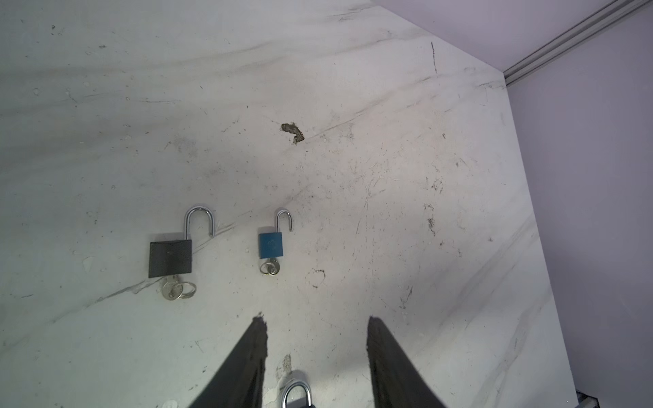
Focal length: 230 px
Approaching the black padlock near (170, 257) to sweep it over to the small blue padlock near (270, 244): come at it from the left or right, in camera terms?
left

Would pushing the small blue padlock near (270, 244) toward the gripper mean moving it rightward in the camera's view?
yes

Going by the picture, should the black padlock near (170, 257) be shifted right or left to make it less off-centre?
right

